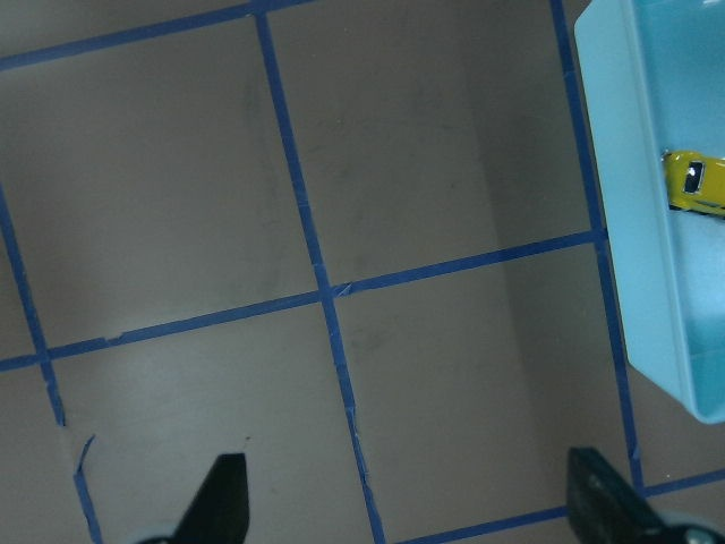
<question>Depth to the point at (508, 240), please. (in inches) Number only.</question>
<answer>17.7</answer>
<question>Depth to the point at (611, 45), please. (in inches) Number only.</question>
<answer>14.9</answer>
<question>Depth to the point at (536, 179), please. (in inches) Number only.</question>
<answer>17.5</answer>
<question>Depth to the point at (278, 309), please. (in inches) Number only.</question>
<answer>17.7</answer>
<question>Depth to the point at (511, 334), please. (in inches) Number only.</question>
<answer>18.0</answer>
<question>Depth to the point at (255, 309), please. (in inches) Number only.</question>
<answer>17.7</answer>
